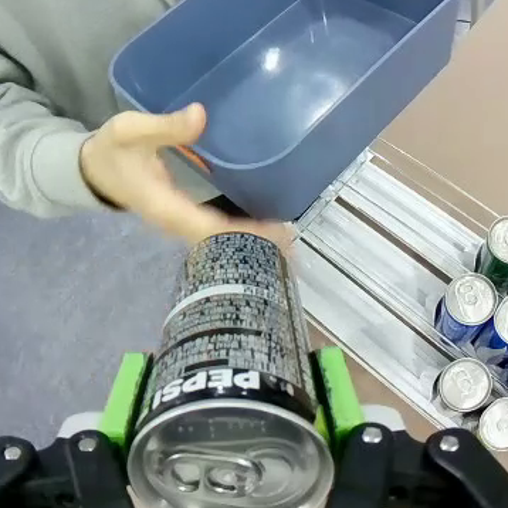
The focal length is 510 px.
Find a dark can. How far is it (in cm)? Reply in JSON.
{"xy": [230, 362], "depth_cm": 11.3}
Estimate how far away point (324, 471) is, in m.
0.11
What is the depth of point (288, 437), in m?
0.10
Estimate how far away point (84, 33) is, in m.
0.48
